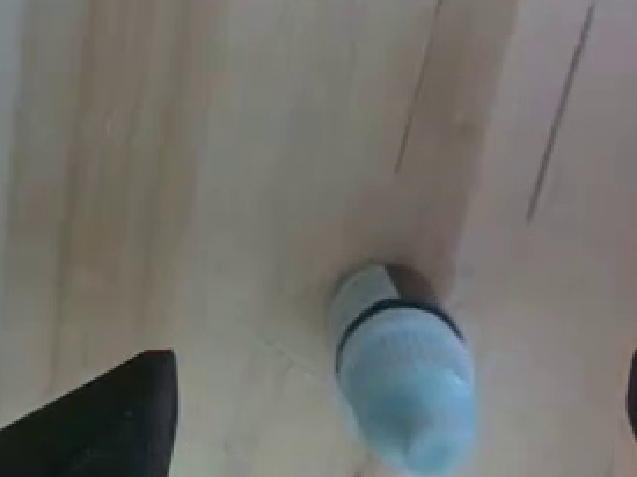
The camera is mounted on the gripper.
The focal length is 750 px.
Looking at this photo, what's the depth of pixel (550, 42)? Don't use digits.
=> Twelve centimetres.
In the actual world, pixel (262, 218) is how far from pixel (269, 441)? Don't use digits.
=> Four centimetres.
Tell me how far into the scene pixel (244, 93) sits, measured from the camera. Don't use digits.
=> Twelve centimetres.
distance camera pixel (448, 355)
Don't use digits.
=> Nine centimetres.
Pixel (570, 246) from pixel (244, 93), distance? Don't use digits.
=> Six centimetres.
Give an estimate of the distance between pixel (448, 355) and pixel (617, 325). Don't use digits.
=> Five centimetres.
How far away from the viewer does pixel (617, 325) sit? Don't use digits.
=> Thirteen centimetres.
